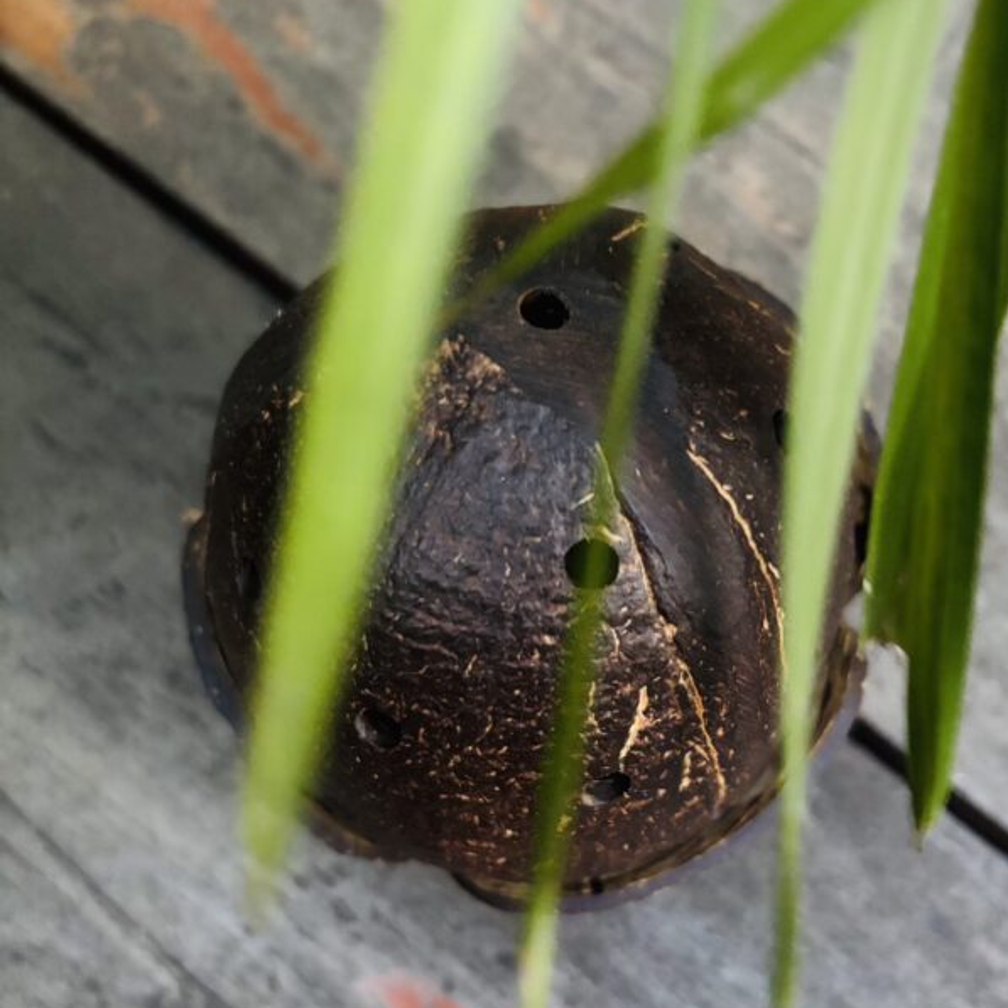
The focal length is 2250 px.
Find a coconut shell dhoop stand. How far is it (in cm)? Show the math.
Position in the image: (529, 568)
Edges: (458, 877), (635, 218)
Span in the image = sqrt((635 - 458)^2 + (877 - 218)^2) = 682 px
Actual span ≈ 11.5 cm
Depth = focal length * actual span / span in the image = 2250 * 11.5 / 682 = 37.9 cm
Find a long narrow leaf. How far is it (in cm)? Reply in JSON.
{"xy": [841, 368], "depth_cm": 26.2}
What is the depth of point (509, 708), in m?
0.375
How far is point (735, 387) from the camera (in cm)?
38.0
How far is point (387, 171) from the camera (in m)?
0.219
